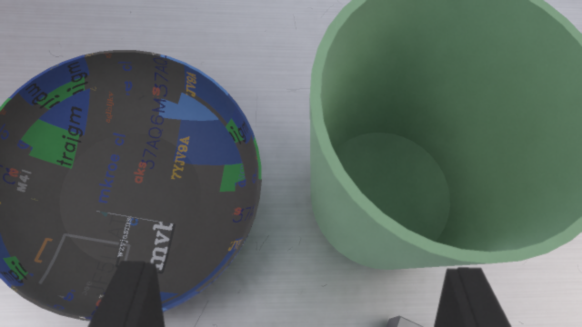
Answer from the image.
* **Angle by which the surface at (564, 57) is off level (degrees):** 81°
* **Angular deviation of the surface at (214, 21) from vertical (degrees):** 90°
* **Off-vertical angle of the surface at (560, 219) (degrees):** 8°
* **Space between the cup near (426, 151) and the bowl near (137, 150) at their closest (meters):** 0.018 m
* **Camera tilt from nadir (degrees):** 21°
